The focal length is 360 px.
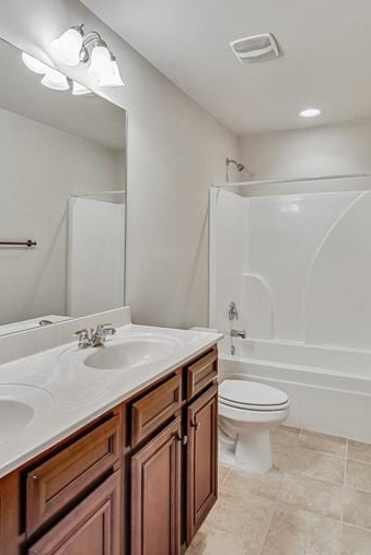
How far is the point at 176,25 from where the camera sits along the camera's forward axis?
1.83 metres

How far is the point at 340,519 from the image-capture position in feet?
5.82

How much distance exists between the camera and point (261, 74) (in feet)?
7.70

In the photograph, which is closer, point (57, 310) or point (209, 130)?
point (57, 310)

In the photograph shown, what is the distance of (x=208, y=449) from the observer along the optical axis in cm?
170

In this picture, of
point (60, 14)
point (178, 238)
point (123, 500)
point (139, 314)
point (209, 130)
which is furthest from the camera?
point (209, 130)

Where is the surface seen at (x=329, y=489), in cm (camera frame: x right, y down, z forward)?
(78, 115, 199)

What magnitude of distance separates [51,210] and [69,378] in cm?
72

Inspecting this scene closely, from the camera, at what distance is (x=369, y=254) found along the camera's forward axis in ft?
9.91

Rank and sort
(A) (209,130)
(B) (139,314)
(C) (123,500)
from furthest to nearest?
(A) (209,130), (B) (139,314), (C) (123,500)

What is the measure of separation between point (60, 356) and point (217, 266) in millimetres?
1811

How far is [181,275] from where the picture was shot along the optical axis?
102 inches

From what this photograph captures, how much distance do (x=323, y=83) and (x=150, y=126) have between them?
51.3 inches

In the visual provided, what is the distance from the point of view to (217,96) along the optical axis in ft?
8.83

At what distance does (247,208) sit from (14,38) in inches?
99.7

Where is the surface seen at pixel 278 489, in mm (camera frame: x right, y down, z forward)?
(506, 1144, 1997)

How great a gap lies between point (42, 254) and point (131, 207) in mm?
668

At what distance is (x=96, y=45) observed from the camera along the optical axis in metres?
1.61

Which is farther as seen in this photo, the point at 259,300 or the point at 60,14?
the point at 259,300

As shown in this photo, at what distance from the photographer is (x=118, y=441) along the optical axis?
3.59 ft

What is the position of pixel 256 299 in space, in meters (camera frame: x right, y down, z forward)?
(0.70, 0.21, 3.50)

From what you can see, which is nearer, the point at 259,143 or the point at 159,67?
the point at 159,67

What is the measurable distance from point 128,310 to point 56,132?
3.18 feet
